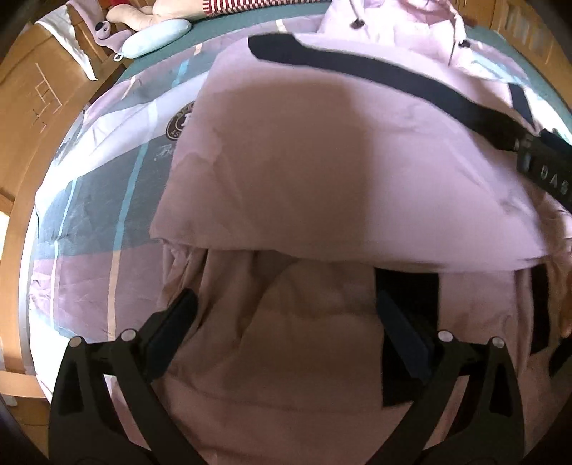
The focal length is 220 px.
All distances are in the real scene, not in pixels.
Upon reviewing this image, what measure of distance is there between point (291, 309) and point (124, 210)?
22.3cm

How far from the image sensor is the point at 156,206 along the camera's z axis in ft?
0.64

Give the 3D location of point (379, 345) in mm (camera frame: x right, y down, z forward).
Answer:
(49, 63, 98)

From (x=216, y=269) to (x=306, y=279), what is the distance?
51 mm

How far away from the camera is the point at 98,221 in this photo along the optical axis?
20.9 centimetres

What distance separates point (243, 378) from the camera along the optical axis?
90 millimetres

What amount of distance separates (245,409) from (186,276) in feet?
0.27

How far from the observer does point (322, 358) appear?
9.6 centimetres

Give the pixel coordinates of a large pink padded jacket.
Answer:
(322, 172)

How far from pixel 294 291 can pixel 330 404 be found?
0.216 ft

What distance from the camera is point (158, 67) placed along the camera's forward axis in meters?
0.36

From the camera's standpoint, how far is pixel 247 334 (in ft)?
0.34

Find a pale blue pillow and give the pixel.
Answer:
(154, 39)

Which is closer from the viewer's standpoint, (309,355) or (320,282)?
(309,355)

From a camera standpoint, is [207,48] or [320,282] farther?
[207,48]

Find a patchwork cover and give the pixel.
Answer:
(97,200)

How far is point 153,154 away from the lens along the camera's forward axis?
0.23 metres

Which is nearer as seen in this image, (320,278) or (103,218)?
(320,278)

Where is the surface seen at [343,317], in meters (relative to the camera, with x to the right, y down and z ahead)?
(0.030, 0.047, 0.108)

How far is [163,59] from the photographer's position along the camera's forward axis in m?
0.39
